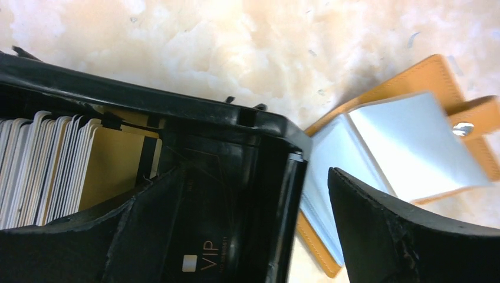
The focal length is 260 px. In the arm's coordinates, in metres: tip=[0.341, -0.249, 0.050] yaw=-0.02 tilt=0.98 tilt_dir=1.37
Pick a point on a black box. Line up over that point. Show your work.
Black box: pixel (177, 112)
Where the gripper would land: (243, 172)
Gap right in the image: about -0.043 m
Gap up in the image: about 0.025 m
Image right, in the arm's axes = (cos(yaw), sin(yaw)) = (cos(-0.02), sin(-0.02)) = (1.000, -0.020)
Image up, in the arm's axes = (-sin(yaw), cos(yaw)) = (0.020, 1.000)
Move = gap right * image right + gap up * image up = -0.043 * (1.000, -0.020) + 0.025 * (0.020, 1.000) = (-0.042, 0.026) m
Target = tip + move = (0.341, -0.249) + (-0.042, 0.026) = (0.299, -0.223) m
Length of the move = sqrt((-0.042)^2 + 0.026^2) = 0.049 m
Lined up to begin with (within 0.02 m)? 0.049 >= 0.02, so no
